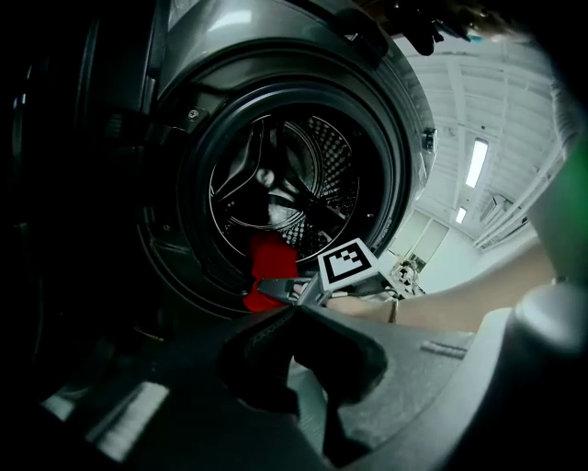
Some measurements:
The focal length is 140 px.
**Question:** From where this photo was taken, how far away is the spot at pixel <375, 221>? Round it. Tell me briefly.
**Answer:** The distance between the lens and the spot at pixel <375, 221> is 11 in.

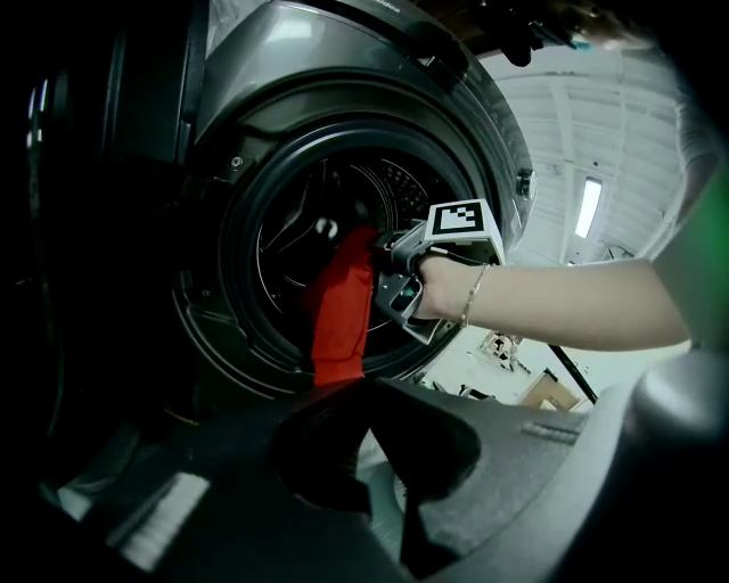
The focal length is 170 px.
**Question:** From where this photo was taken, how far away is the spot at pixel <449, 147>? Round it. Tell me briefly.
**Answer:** The distance between the lens and the spot at pixel <449, 147> is 6 in.

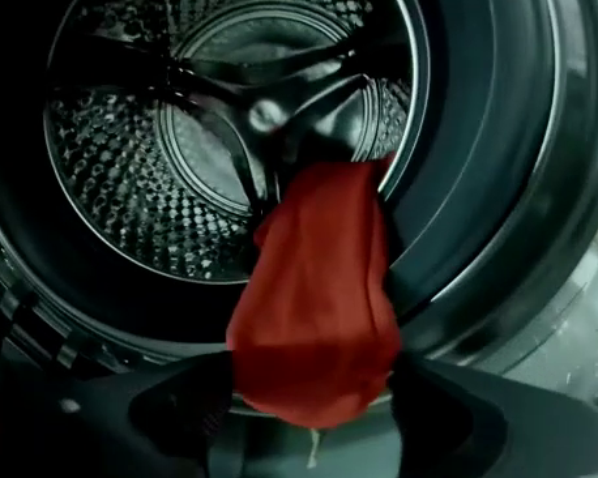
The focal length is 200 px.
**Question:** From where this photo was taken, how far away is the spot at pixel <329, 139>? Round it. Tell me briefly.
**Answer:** The distance between the lens and the spot at pixel <329, 139> is 17 in.

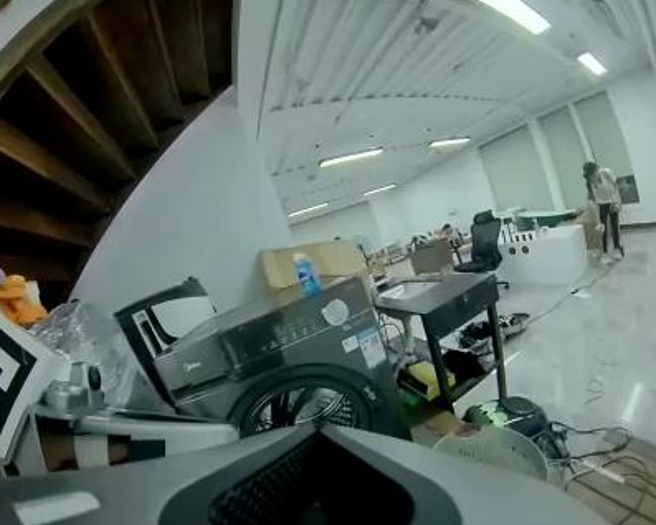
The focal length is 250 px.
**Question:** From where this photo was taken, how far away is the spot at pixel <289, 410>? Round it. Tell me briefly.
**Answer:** The distance between the lens and the spot at pixel <289, 410> is 39 in.

